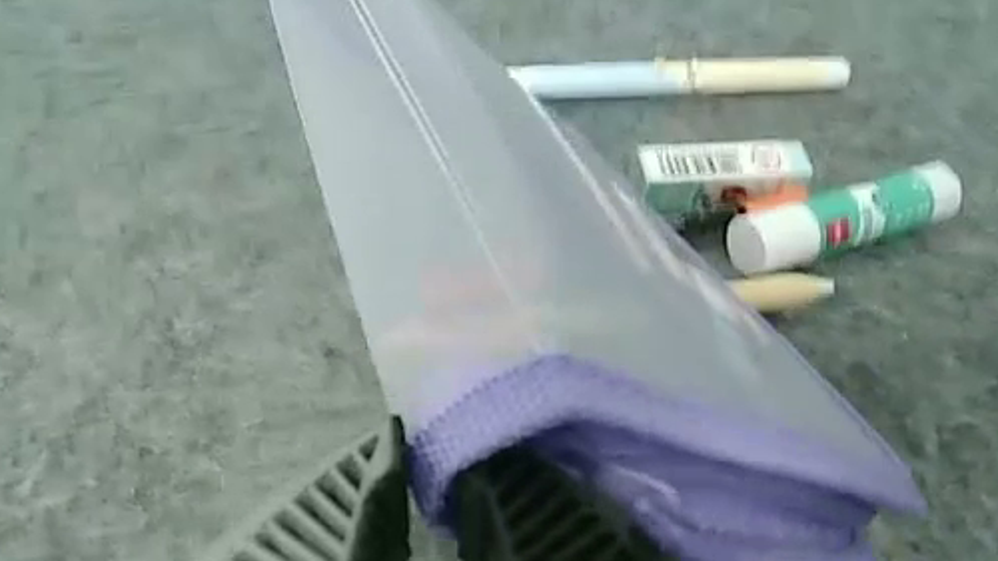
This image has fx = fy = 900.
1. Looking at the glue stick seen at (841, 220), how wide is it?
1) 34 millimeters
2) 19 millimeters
2)
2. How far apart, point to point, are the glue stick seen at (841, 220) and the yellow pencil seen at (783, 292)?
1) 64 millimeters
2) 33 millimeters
2)
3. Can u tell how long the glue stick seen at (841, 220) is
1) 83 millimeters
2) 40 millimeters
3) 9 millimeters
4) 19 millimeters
1)
